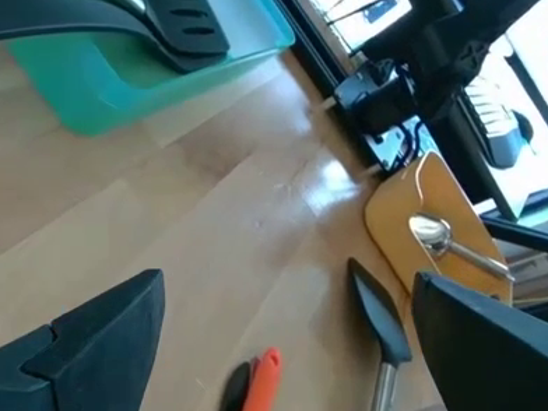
depth at pixel (179, 359) - 277 mm
pixel (383, 39) depth - 854 mm
further back: pixel (71, 229) or pixel (406, 125) - pixel (406, 125)
